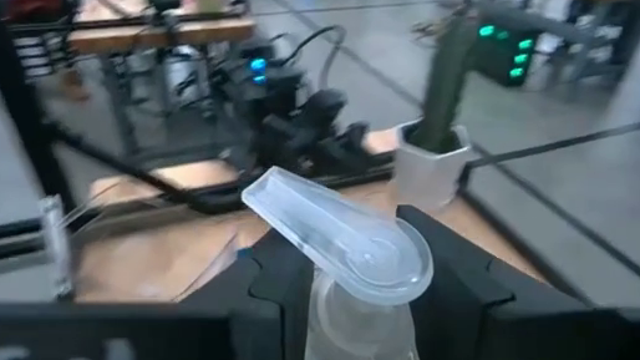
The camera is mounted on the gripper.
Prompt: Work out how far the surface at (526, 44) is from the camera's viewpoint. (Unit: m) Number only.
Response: 3.21

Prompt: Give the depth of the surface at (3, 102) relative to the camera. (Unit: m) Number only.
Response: 0.54

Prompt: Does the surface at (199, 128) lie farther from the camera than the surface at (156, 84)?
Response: no

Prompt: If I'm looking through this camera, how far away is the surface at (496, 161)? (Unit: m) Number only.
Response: 2.53

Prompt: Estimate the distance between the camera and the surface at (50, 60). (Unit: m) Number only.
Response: 1.76

